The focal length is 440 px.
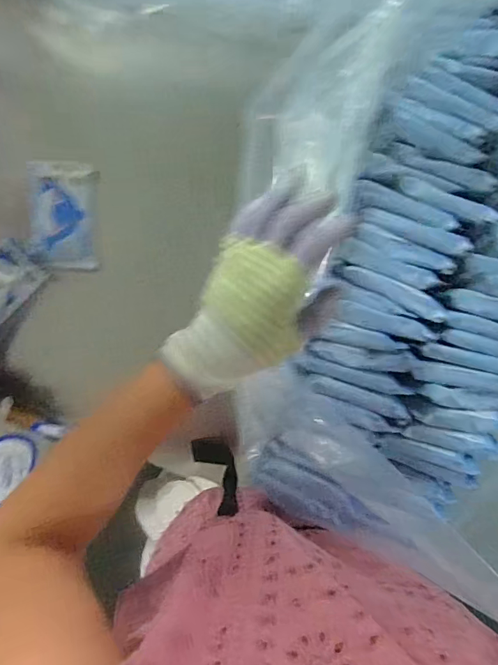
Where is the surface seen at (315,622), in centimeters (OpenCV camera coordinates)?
(3.8, 16.7, 22.9)

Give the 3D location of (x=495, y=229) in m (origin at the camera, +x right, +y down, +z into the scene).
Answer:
(0.261, -0.106, 0.468)

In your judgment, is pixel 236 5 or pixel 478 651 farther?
pixel 236 5

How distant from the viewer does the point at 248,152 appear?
405 millimetres

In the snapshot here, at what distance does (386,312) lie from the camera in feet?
1.514

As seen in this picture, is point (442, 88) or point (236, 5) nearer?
point (442, 88)

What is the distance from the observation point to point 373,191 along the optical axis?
18.30 inches

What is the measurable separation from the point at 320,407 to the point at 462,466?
18.0cm

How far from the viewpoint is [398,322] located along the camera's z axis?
0.460 m

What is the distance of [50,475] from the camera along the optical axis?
307 millimetres

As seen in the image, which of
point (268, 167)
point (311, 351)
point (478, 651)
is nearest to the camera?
point (478, 651)

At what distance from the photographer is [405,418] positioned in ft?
1.482

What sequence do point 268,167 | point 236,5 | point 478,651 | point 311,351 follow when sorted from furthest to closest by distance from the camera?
1. point 236,5
2. point 311,351
3. point 268,167
4. point 478,651

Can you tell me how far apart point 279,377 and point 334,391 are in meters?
0.064

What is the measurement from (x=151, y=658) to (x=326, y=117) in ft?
1.509

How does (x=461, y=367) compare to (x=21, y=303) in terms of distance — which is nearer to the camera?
(x=461, y=367)

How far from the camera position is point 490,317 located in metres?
0.481

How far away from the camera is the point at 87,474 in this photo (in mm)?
313

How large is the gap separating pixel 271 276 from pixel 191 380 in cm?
9.6

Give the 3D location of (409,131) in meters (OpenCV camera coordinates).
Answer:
(0.165, -0.199, 0.469)

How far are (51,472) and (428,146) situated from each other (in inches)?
18.29

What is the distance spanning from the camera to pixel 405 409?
45.5cm

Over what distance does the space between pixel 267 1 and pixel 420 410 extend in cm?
51.9
